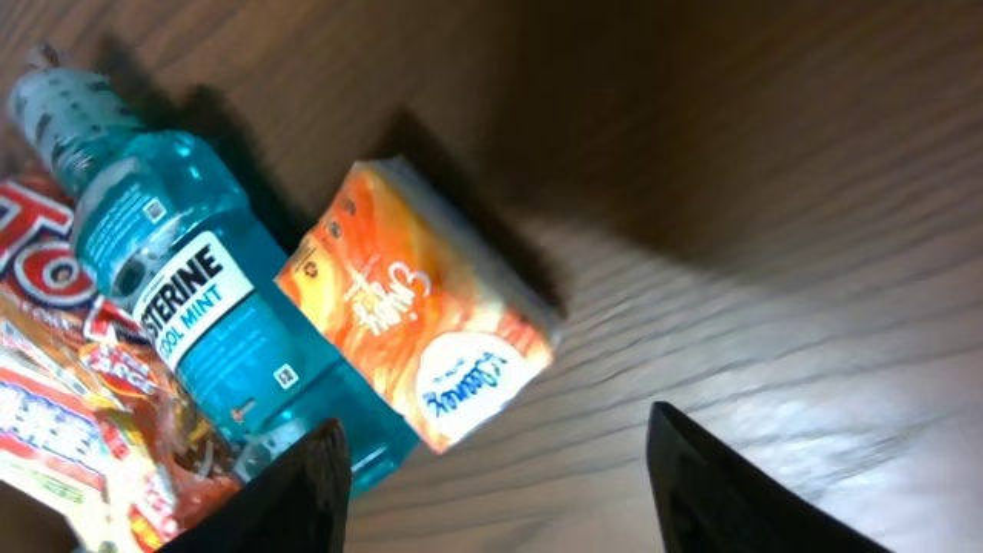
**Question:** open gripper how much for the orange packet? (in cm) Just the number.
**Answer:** 7.0

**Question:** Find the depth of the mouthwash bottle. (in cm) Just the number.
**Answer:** 15.2

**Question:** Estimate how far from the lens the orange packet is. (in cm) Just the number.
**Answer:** 13.0

